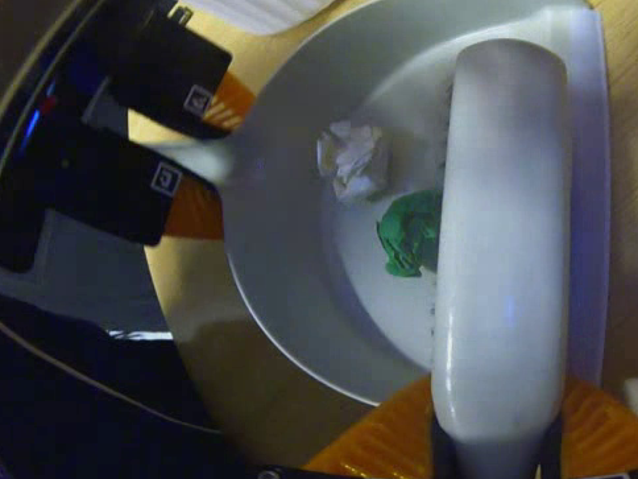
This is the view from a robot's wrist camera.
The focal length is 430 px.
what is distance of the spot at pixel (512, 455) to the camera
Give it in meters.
0.097 meters.

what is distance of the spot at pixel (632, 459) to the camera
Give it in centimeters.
7.0 centimeters.

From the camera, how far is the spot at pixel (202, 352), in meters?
0.419 meters.

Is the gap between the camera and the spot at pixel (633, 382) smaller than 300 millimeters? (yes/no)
Yes.

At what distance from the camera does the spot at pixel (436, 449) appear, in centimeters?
9.9 centimeters.

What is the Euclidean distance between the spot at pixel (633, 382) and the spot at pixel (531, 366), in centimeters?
10.8 centimeters.

